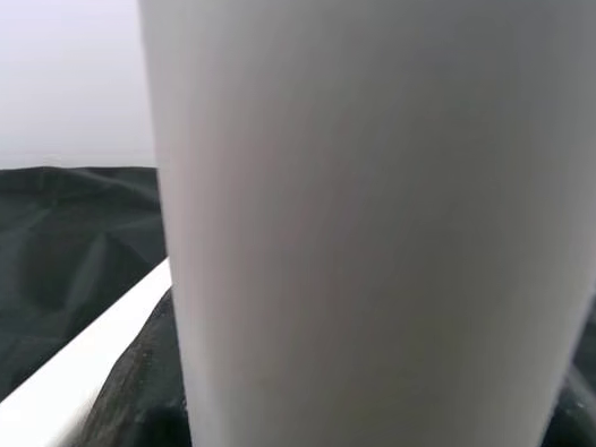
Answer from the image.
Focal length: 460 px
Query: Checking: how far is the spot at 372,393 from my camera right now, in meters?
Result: 0.056 meters.
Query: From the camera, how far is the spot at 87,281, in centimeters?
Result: 34.6 centimeters.
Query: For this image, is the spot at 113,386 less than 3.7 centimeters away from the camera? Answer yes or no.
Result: No.
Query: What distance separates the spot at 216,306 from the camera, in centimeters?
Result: 5.5 centimeters.
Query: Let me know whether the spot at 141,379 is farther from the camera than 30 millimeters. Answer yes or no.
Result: Yes.
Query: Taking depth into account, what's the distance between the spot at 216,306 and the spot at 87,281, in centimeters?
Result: 33.0 centimeters.
